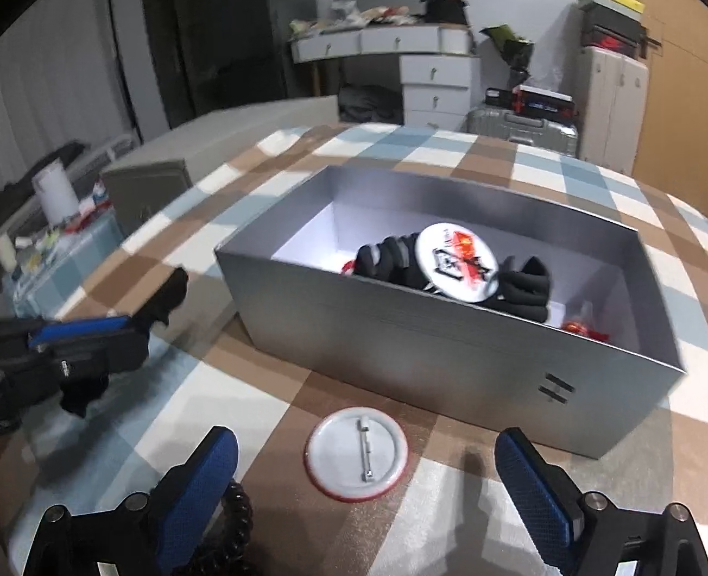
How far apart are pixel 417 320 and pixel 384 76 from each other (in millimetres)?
2163

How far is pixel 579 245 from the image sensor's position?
14.8 centimetres

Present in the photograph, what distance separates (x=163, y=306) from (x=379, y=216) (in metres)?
0.13

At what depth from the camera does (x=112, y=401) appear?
0.501ft

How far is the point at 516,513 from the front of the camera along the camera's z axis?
9.4cm

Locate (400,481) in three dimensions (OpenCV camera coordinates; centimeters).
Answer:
(1.8, 7.4, 11.3)

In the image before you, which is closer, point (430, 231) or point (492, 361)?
point (492, 361)

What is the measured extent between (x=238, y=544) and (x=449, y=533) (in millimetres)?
78

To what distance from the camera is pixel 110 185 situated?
558 mm

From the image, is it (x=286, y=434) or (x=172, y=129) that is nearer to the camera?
(x=286, y=434)

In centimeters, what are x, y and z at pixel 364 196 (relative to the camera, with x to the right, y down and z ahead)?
(0.6, -5.5, 19.6)

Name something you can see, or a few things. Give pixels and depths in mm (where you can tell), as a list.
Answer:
- round badge (457, 268): 142 mm
- box (413, 350): 115 mm
- white pin badge (358, 461): 118 mm
- black bead bracelet (235, 567)

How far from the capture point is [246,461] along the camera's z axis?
12.4 centimetres

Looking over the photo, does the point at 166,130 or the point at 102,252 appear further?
the point at 166,130

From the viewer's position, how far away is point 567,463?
0.10 metres

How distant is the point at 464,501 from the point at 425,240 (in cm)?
11.0

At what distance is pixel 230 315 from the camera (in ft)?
0.64

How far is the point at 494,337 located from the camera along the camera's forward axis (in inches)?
3.69
